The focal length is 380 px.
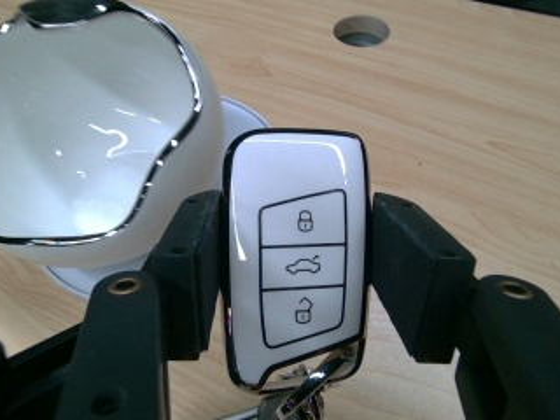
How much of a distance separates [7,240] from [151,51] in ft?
0.375

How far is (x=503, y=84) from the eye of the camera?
0.296 meters

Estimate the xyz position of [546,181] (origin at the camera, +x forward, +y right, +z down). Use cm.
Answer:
(24.6, 16.9, -1.8)

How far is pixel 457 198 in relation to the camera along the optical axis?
24.2cm

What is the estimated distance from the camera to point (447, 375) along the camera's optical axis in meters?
0.187

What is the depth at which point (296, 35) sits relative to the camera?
0.342 meters

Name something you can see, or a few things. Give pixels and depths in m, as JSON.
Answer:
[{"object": "white car key fob", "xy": [298, 263], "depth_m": 0.098}]

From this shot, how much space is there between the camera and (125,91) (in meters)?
0.223

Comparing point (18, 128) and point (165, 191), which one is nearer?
point (165, 191)

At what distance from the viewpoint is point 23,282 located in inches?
8.74

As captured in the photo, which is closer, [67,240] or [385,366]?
[67,240]

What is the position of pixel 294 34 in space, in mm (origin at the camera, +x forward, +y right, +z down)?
(345, 13, -160)

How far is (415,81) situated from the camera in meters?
0.302

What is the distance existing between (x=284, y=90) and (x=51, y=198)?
7.29 inches

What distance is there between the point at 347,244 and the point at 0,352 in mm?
75

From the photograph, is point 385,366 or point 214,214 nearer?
point 214,214

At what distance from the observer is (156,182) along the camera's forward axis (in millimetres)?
153

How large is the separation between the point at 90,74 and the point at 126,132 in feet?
0.124
